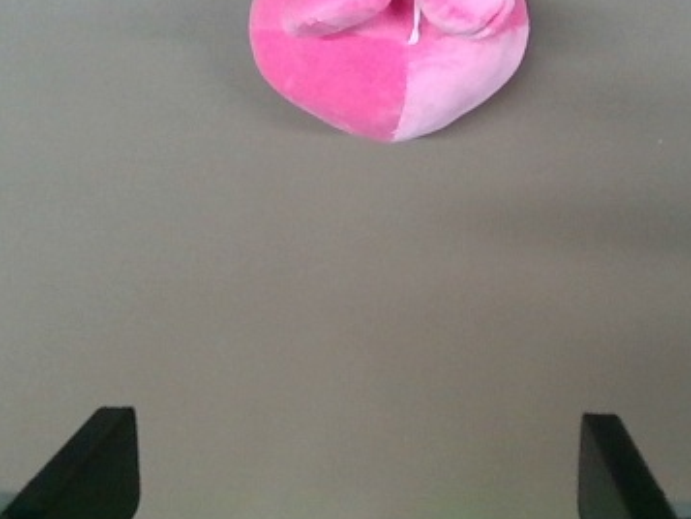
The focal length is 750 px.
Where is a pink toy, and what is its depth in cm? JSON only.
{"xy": [390, 28], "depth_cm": 43.2}
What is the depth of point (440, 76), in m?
0.461
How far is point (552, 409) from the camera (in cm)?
65.8
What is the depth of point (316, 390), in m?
0.660
